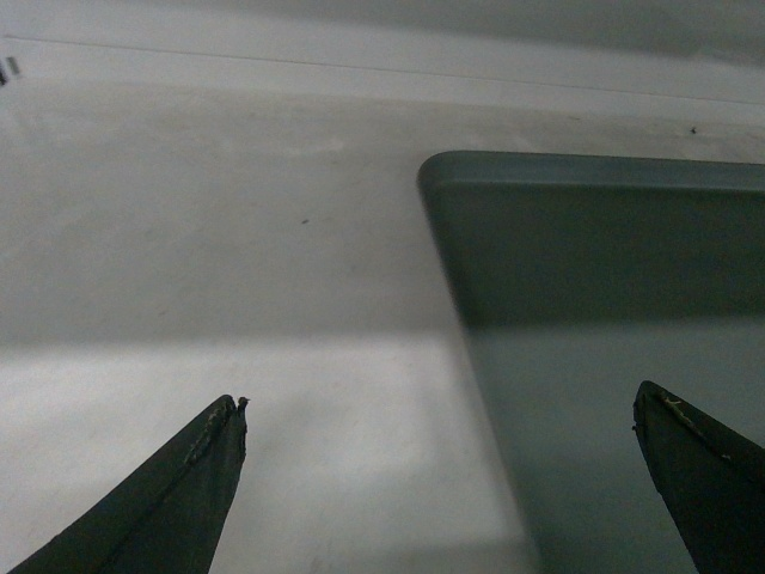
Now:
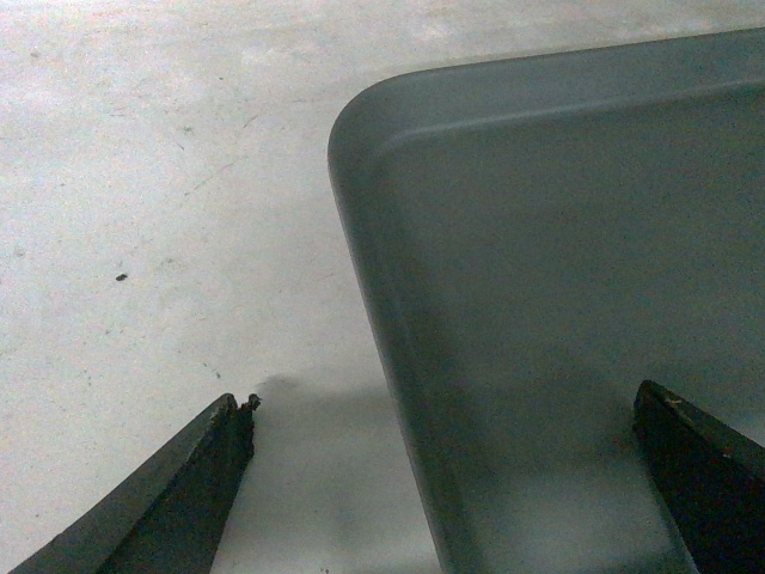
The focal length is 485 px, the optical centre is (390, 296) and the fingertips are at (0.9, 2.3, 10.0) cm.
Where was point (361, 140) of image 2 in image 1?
[433, 176]
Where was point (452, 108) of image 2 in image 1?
[483, 171]
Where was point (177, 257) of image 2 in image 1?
[332, 217]
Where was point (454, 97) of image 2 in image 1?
[486, 166]
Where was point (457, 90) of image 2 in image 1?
[487, 163]
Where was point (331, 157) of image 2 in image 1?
[418, 180]
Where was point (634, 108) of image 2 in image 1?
[585, 188]
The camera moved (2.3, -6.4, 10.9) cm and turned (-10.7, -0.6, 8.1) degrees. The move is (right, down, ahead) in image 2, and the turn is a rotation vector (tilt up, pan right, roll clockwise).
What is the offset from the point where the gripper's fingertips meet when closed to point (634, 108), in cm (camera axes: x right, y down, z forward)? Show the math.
Match in image 1: (585, 188)
Lens distortion: small
Corrected for the turn = (585, 188) rotated by (10.7, 0.6, -8.1) degrees = (579, 58)
Parallax in x = 579 - 634 = -55 px
Pixels from centre = 579 - 390 = 189 px
Depth = (focal length * move right - pixels from centre * move ahead) / parallax = (485 * 2.3 - 189 * 10.9) / (-55) = (1115.5 - 2060.1) / (-55) = -944.6 / (-55) = 17.2 cm
Right of the camera: about 8.8 cm
Down from the camera: about -6.8 cm
From the fingertips = (right, down, depth) - fingertips = (8.8, -6.8, 17.2) - (0.9, 2.3, 10.0) = (7.9, -9.1, 7.2) cm
Between the fingers? no
